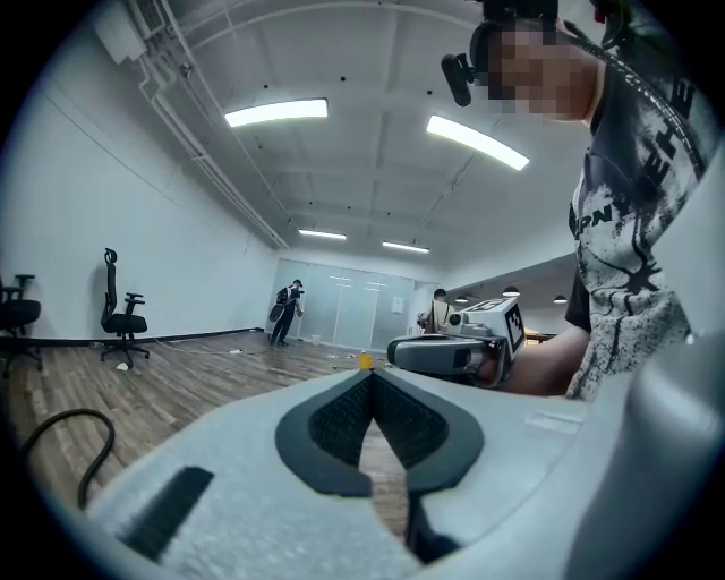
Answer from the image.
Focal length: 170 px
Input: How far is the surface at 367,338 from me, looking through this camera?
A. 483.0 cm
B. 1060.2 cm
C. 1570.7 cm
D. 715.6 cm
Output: A
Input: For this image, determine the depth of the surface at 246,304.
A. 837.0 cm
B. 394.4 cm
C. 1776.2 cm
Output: B
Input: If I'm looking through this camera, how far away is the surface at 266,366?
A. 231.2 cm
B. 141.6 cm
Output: A
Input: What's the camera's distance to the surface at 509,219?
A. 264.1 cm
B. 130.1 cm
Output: A
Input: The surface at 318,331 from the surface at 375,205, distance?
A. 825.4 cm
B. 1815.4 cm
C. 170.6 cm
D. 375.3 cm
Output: D
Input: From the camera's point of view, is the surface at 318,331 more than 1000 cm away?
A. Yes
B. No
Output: B
